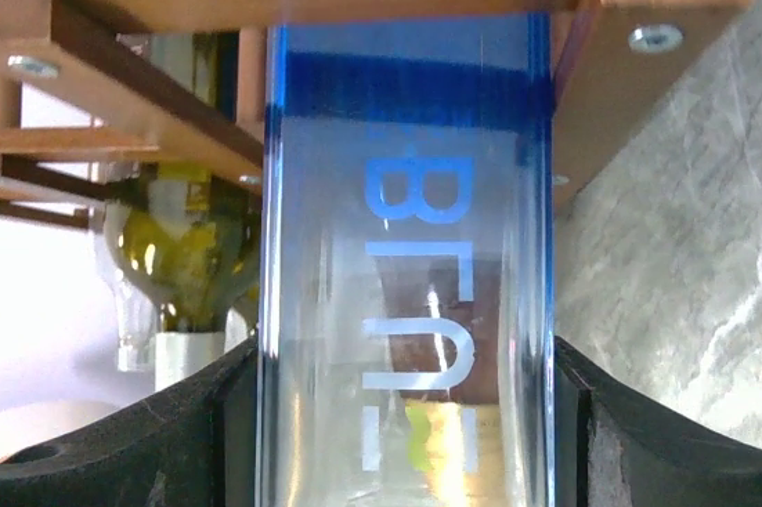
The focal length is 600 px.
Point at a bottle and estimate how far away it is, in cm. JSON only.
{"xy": [404, 456], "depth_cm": 10.9}
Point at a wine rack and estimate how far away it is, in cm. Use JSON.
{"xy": [33, 10], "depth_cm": 9.3}
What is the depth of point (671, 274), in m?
0.248
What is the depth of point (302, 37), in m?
0.117
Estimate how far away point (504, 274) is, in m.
0.113
